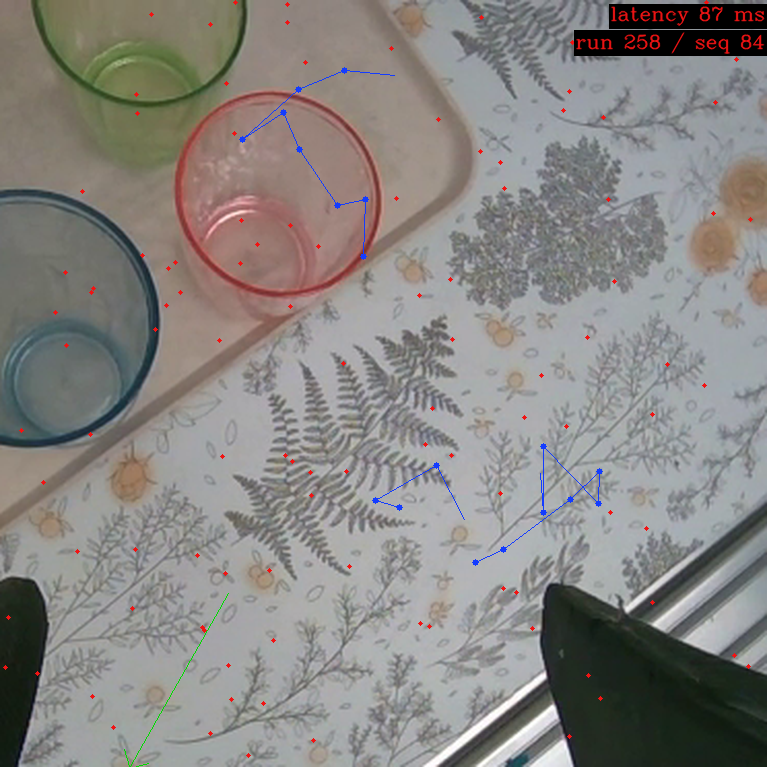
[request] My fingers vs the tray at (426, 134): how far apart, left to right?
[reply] right: 0.070 metres
